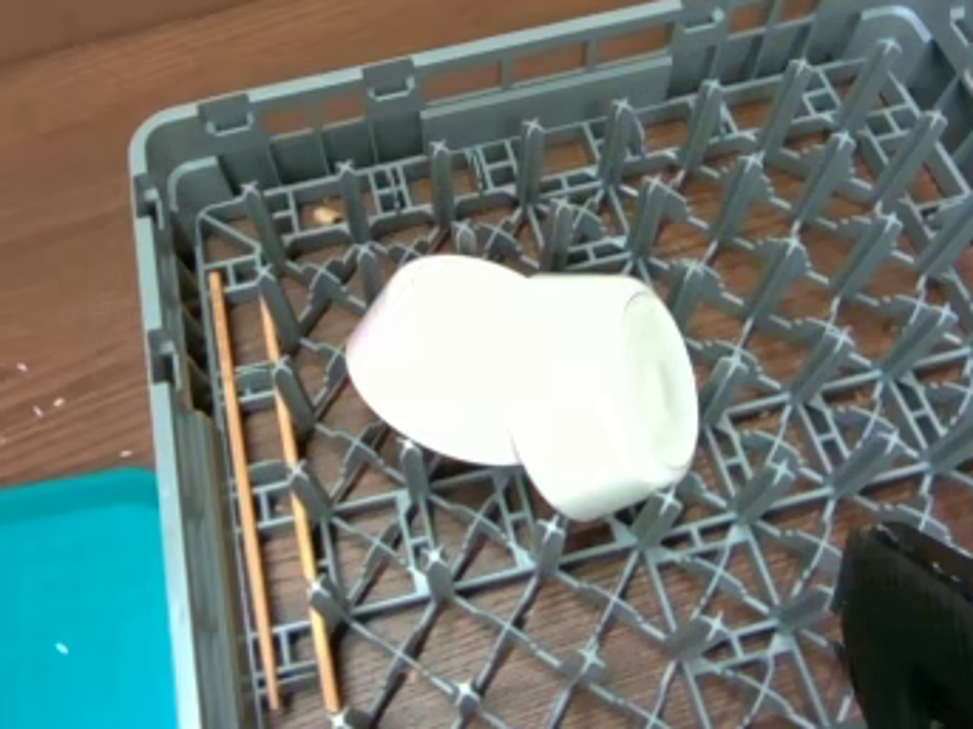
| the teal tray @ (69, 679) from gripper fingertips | 17.6 in |
